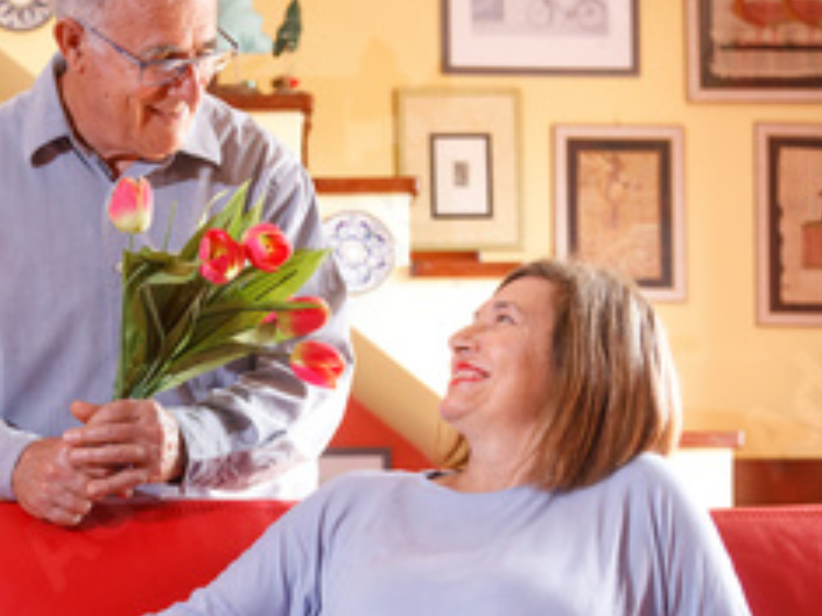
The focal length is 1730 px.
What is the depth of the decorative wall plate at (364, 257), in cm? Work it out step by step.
Edge pixels: (341, 210), (378, 288)
Physical size ≈ 24.1 cm
Apparent size = √((378 − 341)² + (288 − 210)²) = 86 px
Depth = focal length × physical size / apparent size = 1730 × 24.1 / 86 = 484.8 cm
